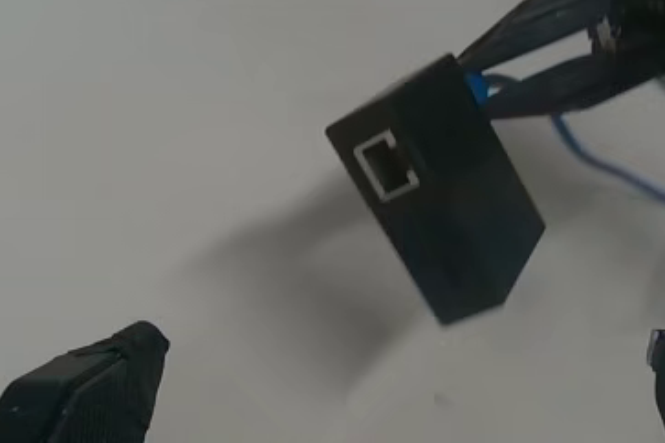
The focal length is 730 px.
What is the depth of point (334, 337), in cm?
22.0
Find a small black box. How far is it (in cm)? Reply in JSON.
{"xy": [422, 151], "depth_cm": 17.2}
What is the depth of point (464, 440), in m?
0.219
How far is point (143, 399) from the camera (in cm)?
9.4
